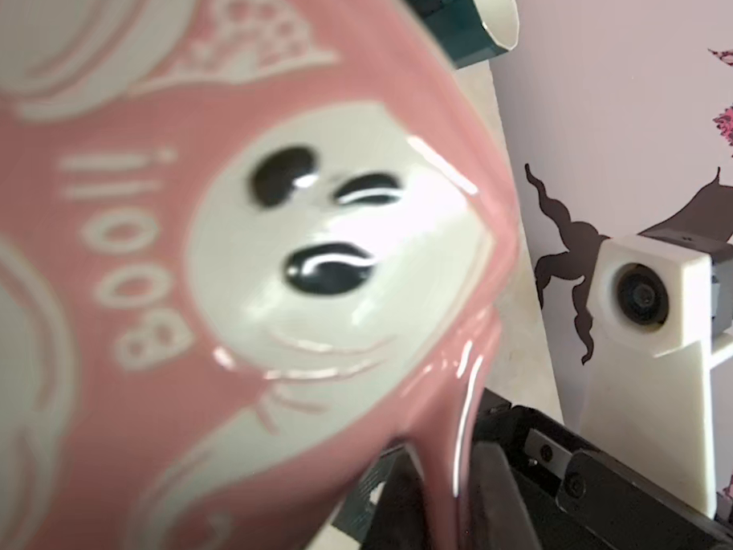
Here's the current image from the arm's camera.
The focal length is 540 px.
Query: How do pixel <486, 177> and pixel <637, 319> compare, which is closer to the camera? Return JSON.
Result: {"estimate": "pixel <486, 177>"}
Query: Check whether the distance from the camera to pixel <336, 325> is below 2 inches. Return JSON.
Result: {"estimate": false}
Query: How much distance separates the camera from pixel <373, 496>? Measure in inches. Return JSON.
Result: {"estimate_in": 7.2}
